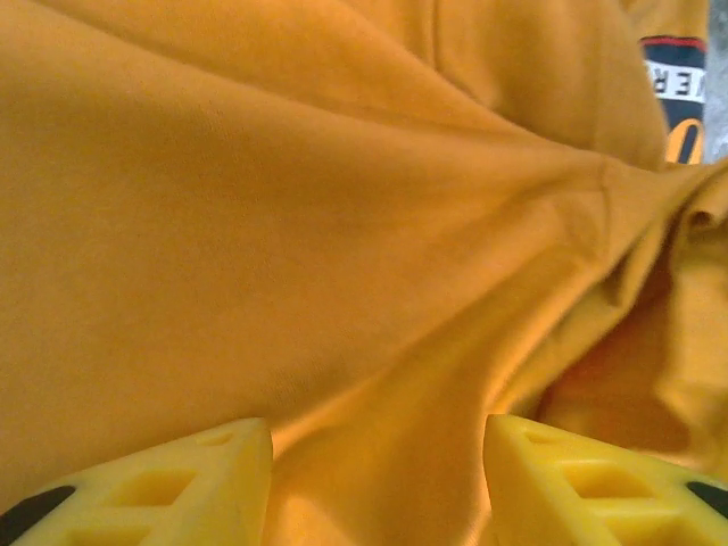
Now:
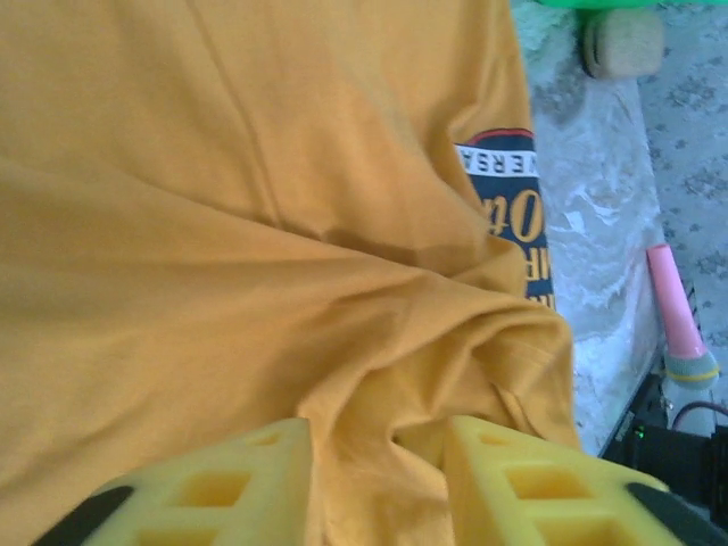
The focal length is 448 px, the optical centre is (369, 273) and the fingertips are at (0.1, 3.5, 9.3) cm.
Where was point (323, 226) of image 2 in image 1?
[485, 97]
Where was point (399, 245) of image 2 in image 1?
[573, 141]
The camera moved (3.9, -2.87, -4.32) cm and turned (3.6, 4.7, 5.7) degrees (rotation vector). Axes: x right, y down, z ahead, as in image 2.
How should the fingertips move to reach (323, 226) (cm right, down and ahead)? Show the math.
In image 1: (485, 97)
Lens distortion: small
With the camera's turn undone = (485, 97) rotated by (-3.6, -4.7, -5.7) degrees = (429, 123)
Disparity in x = 429 − 323 = 106 px
Pixels from centre = 429 − 369 = 60 px
Depth = (focal length × move right − pixels from centre × move ahead) / disparity = (448 × 3.9 − 60 × (-4.32)) / 106 = (1747.2 − (-259.2)) / 106 = 2006.4 / 106 = 18.9 cm
Right of the camera = (x − centre x) × depth / focal length = (323 − 369) × 18.9 / 448 = -1.9 cm
Down from the camera = (y − centre y) × depth / focal length = (226 − 273) × 18.9 / 448 = -2.0 cm
Offset = (right, down, depth) − fingertips = (-1.9, -2.0, 18.9) − (0.1, 3.5, 9.3) = (-2.0, -5.5, 9.6) cm
Between the fingers? no
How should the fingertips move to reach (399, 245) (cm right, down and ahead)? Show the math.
In image 1: (573, 141)
Lens distortion: small
With the camera's turn undone = (573, 141) rotated by (-3.6, -4.7, -5.7) degrees = (515, 158)
Disparity in x = 515 − 399 = 116 px
Pixels from centre = 515 − 369 = 146 px
Depth = (focal length × move right − pixels from centre × move ahead) / disparity = (448 × 3.9 − 146 × (-4.32)) / 116 = (1747.2 − (-630.72)) / 116 = 2377.92 / 116 = 20.5 cm
Right of the camera = (x − centre x) × depth / focal length = (399 − 369) × 20.5 / 448 = 1.4 cm
Down from the camera = (y − centre y) × depth / focal length = (245 − 273) × 20.5 / 448 = -1.3 cm
Offset = (right, down, depth) − fingertips = (1.4, -1.3, 20.5) − (0.1, 3.5, 9.3) = (1.3, -4.8, 11.2) cm
Between the fingers? no
